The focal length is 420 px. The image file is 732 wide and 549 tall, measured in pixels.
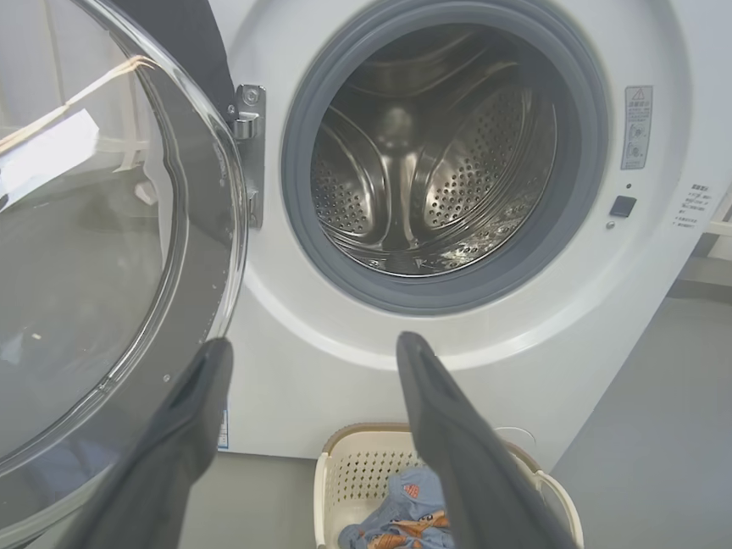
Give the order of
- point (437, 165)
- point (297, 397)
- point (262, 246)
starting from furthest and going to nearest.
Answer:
point (437, 165) → point (297, 397) → point (262, 246)

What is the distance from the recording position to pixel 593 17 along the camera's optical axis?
361mm

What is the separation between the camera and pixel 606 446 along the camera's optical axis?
30.98 inches

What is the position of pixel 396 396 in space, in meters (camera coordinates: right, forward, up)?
(0.040, 0.562, -0.162)

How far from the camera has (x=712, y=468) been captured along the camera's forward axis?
0.777 meters

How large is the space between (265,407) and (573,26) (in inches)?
21.20

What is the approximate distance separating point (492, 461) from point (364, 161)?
702 mm

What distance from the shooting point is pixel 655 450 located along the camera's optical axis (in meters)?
0.798

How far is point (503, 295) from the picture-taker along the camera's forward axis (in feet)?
1.692

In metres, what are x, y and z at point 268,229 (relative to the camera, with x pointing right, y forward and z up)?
(-0.103, 0.439, 0.048)

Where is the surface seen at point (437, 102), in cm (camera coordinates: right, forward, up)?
(11.5, 68.6, 27.8)

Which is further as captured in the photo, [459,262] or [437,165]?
[437,165]

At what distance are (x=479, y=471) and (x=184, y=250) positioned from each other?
0.286 m

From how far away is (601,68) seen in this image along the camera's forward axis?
38.6 centimetres

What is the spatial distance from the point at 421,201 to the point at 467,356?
0.315 metres

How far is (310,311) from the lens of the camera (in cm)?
50.0

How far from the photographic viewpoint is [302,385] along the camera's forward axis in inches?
21.29

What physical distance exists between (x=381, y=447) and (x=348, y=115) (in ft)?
1.674

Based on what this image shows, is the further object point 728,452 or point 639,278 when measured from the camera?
point 728,452

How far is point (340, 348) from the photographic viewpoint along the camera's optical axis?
527mm

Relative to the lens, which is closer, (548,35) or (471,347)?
(548,35)

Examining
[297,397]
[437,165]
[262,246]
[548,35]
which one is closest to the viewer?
[548,35]

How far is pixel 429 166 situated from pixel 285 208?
384 millimetres
